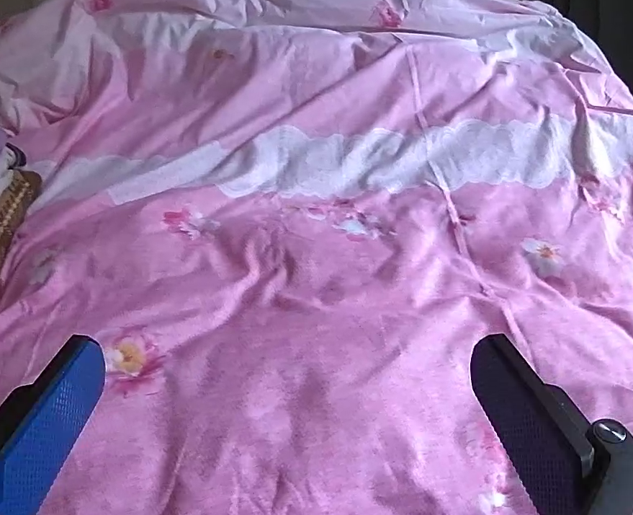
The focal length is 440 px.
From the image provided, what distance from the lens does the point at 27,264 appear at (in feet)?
1.449

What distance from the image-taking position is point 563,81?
2.364 feet

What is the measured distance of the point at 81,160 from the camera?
605 millimetres

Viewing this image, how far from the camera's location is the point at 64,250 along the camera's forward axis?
442 millimetres

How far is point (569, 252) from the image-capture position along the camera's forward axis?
0.490 metres

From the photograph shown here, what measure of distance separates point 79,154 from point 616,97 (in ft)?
3.410

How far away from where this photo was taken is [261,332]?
0.382 m

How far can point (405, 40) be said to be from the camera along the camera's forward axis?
0.760 metres

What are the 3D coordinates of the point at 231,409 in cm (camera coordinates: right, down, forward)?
(-6.3, 11.7, 32.1)

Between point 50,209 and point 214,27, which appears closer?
point 50,209

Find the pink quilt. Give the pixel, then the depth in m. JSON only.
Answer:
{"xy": [329, 192], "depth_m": 0.587}

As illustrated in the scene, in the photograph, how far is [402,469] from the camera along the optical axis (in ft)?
0.996

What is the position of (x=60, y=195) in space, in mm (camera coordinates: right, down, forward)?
(-362, -81, 550)

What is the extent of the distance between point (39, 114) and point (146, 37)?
0.828 feet

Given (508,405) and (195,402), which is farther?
(195,402)

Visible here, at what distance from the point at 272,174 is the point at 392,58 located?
326 millimetres

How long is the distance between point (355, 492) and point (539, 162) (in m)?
0.546

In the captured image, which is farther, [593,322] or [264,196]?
[264,196]
